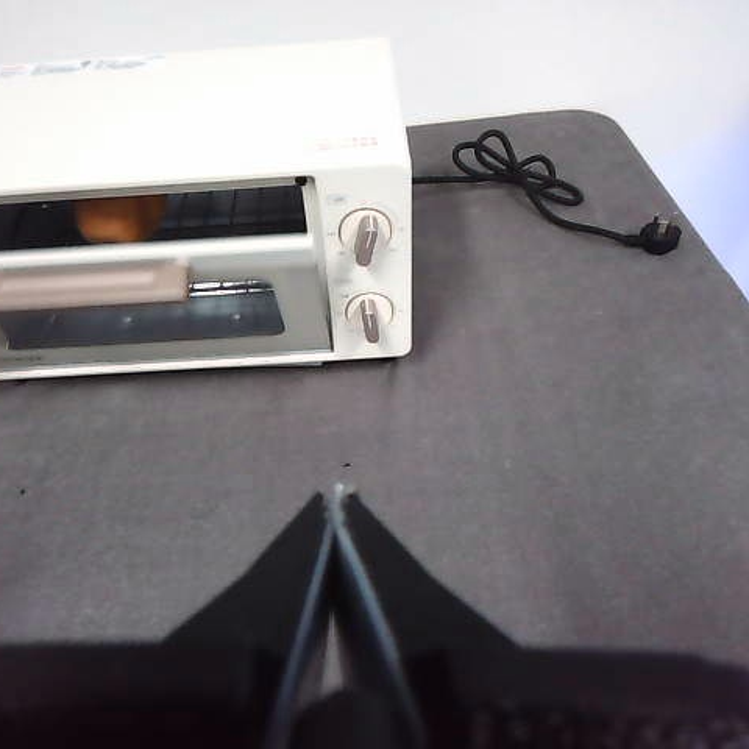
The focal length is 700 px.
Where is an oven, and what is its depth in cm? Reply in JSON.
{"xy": [173, 110], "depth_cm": 52.0}
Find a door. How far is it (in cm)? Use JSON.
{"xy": [80, 287], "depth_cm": 46.4}
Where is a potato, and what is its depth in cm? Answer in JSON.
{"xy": [117, 216], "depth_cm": 53.7}
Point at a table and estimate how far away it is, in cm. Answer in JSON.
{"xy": [578, 406], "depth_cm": 56.5}
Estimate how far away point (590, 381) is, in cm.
58.1
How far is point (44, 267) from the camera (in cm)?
46.9
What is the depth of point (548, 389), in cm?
57.9
